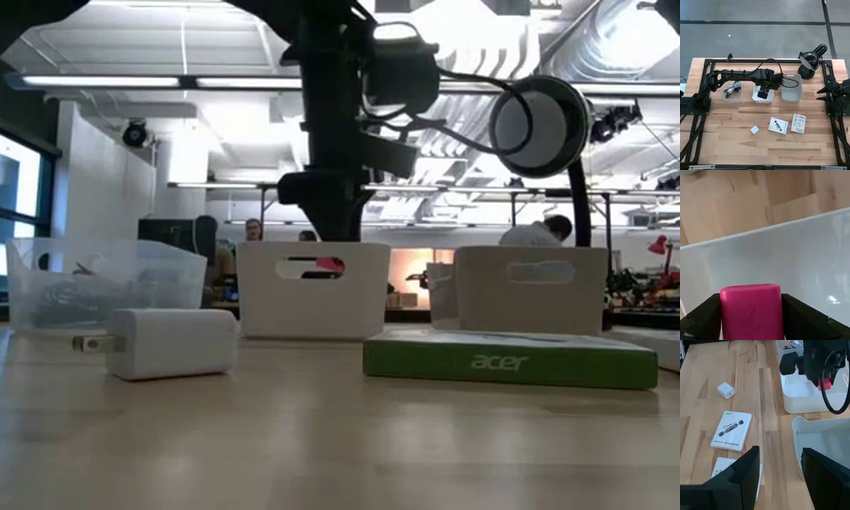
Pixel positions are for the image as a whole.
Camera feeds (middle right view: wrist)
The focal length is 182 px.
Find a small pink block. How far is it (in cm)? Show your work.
Location: (753, 323)
Opposite edges: (722, 327), (782, 323)
Span in the image = √((782 − 722)² + (327 − 323)²) = 60 px
Real span ≈ 3.1 cm
Depth = focal length × real span ÷ span in the image = 182 × 3.1 ÷ 60 = 9.4 cm
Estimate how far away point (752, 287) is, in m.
0.094
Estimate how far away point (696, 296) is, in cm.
21.3
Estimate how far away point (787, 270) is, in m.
0.170
